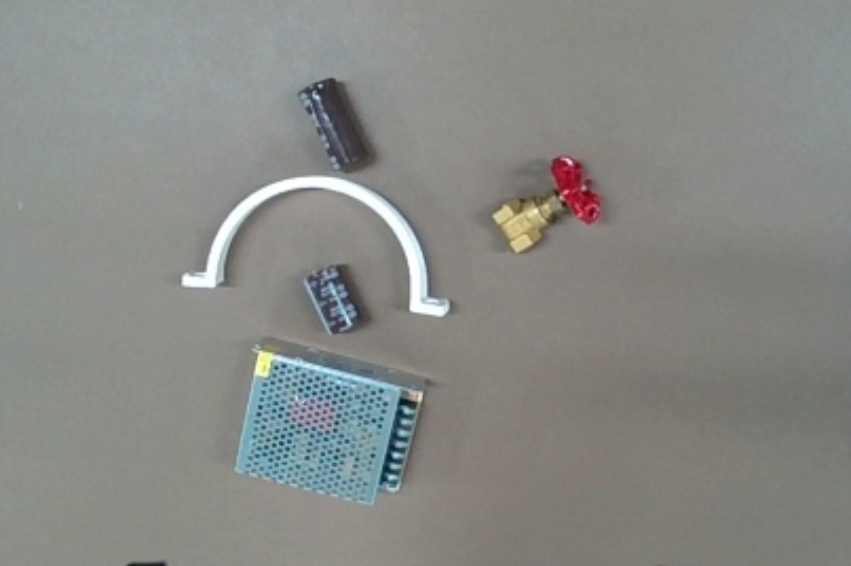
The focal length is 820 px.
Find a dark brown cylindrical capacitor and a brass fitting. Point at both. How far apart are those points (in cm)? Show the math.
Dark brown cylindrical capacitor: at (322, 98), depth: about 58.0 cm
Brass fitting: at (524, 218), depth: about 59.0 cm
Difference in the image plane: about 16.7 cm
Depth difference = 59.0 - 58.0 = 1.0 cm
Distance = sqrt(difference in the image plane^2 + depth difference^2) = sqrt(16.7^2 + 1.0^2) = 16.7 cm
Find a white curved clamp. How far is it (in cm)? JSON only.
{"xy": [425, 305], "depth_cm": 60.5}
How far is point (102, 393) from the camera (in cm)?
65.5
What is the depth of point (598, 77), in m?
0.59
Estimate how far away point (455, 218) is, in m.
0.61
